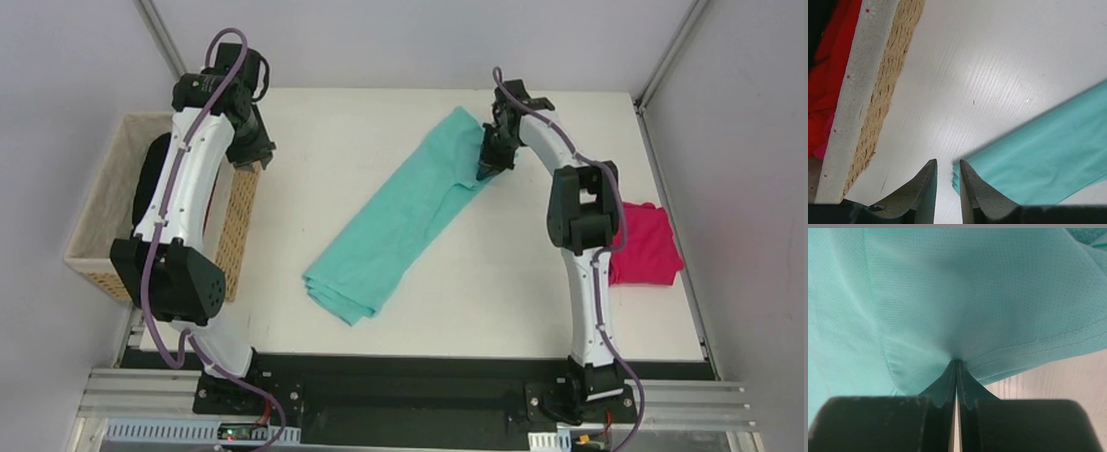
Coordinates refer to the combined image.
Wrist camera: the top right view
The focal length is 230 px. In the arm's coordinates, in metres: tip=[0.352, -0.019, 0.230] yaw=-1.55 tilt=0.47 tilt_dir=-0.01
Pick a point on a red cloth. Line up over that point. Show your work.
Red cloth: at (822, 98)
Going straight down, the gripper lands at: (947, 90)
Gap right in the image ≈ -0.138 m
Gap up in the image ≈ 0.016 m (as if seen from straight overhead; perspective puts the point's pixel below the landing spot)
Image right, in the arm's axes = (cos(yaw), sin(yaw)) = (cos(-1.55), sin(-1.55)) = (0.021, -1.000)
Image up, in the arm's axes = (-sin(yaw), cos(yaw)) = (1.000, 0.021)
Move = gap right × image right + gap up × image up = -0.138 × (0.021, -1.000) + 0.016 × (1.000, 0.021) = (0.013, 0.138) m
Goal = tip + move = (0.352, -0.019) + (0.013, 0.138) = (0.365, 0.119) m
Distance to move = √(0.013² + 0.138²) = 0.139 m
Lined up to begin with (within 0.02 m)? 0.139 ≥ 0.02, so no
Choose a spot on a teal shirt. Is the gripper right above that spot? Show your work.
Teal shirt: at (1064, 156)
Going straight down, the gripper lands at: (947, 90)
Gap right in the image ≈ 0.200 m
Gap up in the image ≈ -0.112 m
Image right, in the arm's axes = (cos(yaw), sin(yaw)) = (cos(-1.55), sin(-1.55)) = (0.021, -1.000)
Image up, in the arm's axes = (-sin(yaw), cos(yaw)) = (1.000, 0.021)
Move = gap right × image right + gap up × image up = 0.200 × (0.021, -1.000) + (-0.112) × (1.000, 0.021) = (-0.108, -0.202) m
Goal = tip + move = (0.352, -0.019) + (-0.108, -0.202) = (0.244, -0.221) m
Distance to move = √((-0.108)² + (-0.202)²) = 0.229 m
Lined up (within 0.02 m)? 0.229 ≥ 0.02, so no
